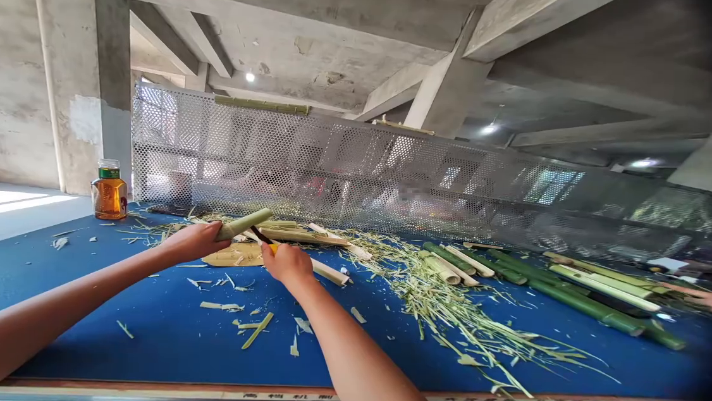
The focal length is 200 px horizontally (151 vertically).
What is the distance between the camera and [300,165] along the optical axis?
2.924 feet

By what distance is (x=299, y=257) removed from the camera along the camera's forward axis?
336 millimetres

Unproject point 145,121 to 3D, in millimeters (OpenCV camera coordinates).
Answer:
(-638, -335, 474)

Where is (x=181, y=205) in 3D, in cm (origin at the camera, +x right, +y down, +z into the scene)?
(-61.8, 2.2, 57.9)

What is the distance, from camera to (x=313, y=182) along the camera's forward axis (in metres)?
1.01

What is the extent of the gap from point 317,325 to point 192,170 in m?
0.70

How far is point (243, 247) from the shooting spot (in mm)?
439

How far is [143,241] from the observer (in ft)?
1.09

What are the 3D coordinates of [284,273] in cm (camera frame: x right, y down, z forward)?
(-11.0, 15.6, 30.0)

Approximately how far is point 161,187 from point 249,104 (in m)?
0.48

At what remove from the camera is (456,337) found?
1.224 ft

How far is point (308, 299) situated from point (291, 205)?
2.194 feet

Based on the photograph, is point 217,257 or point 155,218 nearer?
point 217,257

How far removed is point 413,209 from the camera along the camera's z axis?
5.194 feet

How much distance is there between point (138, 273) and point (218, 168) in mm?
554

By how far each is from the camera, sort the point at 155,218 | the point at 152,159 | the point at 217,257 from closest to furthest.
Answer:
the point at 217,257 < the point at 155,218 < the point at 152,159

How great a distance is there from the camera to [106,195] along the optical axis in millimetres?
354

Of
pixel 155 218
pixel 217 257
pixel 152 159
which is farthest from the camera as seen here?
pixel 152 159

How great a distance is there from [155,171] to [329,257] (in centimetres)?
68.6

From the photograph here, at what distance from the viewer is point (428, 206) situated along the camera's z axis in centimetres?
172.1

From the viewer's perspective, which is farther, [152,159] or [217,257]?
[152,159]

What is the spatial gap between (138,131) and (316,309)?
0.83 metres
